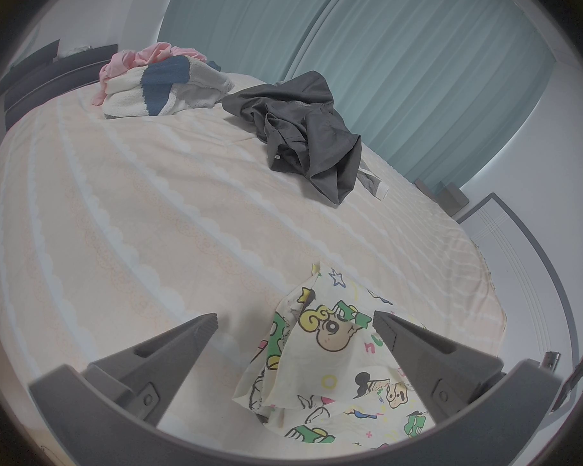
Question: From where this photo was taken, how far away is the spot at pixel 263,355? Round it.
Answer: Approximately 12 centimeters.

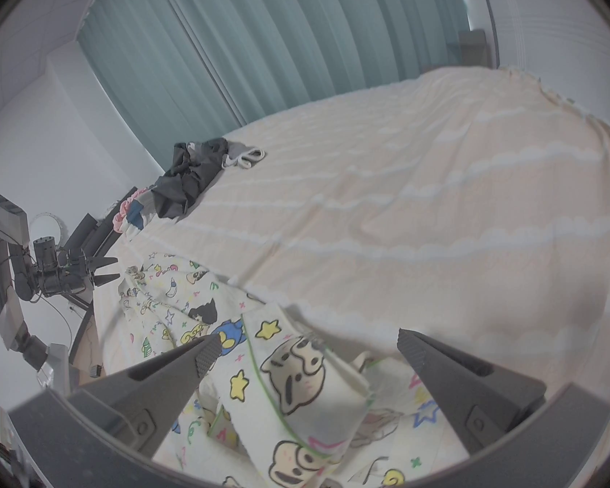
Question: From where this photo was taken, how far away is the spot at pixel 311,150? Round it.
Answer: Approximately 43 centimeters.

